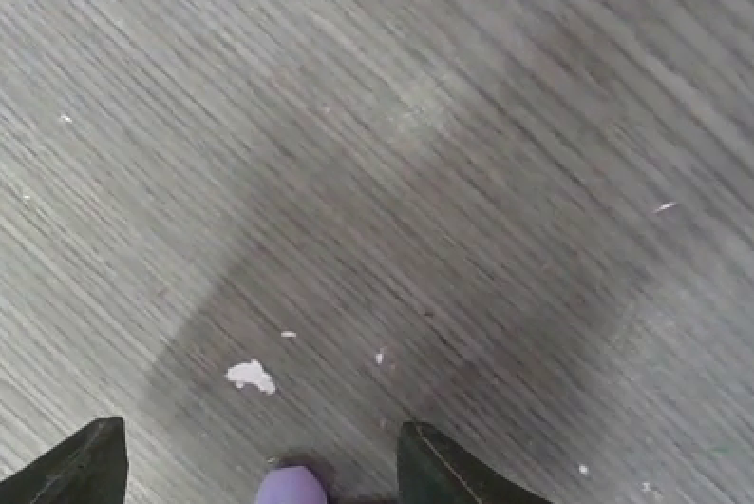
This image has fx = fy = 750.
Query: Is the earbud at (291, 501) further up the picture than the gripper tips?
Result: no
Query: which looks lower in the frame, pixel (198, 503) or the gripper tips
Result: pixel (198, 503)
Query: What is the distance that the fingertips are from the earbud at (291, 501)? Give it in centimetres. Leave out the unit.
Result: 1.6
